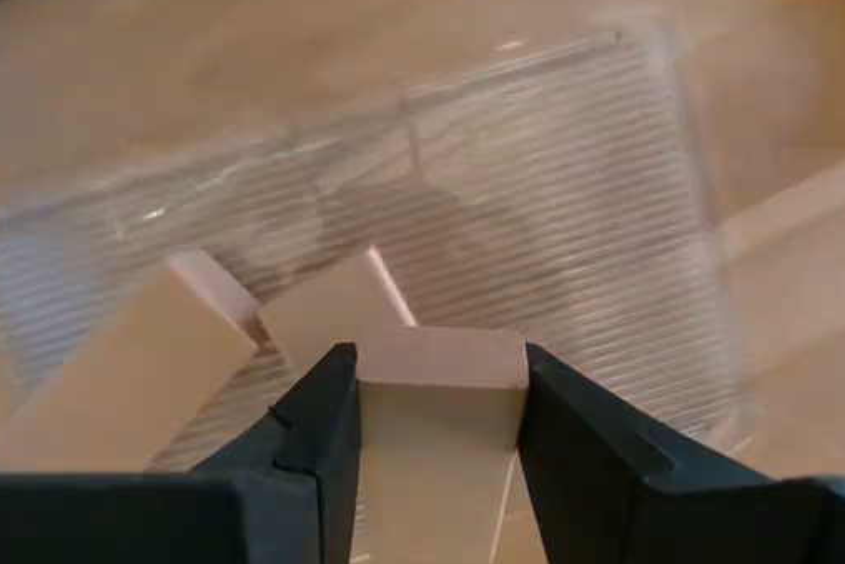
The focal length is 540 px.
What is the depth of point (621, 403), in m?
0.080
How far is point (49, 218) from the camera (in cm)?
14.0
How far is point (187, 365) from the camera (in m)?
0.119
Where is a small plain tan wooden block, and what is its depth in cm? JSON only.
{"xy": [162, 355], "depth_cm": 11.9}
